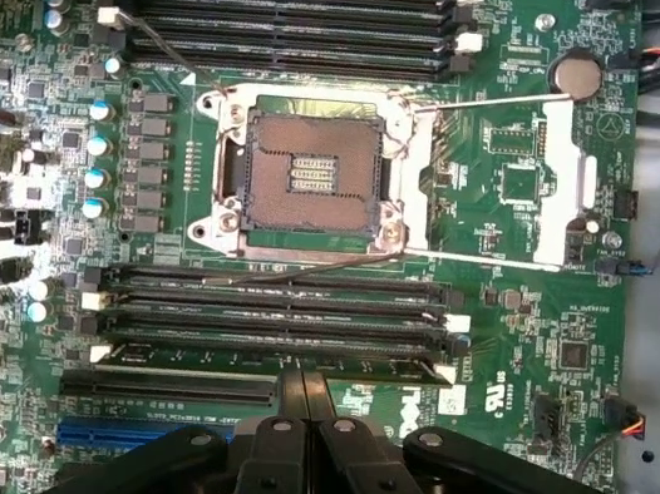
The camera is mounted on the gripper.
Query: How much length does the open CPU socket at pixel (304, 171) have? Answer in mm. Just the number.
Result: 141
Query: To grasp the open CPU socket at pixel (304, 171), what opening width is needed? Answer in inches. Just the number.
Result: 2.8
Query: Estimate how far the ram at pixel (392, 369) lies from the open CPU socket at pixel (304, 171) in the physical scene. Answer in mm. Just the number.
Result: 90
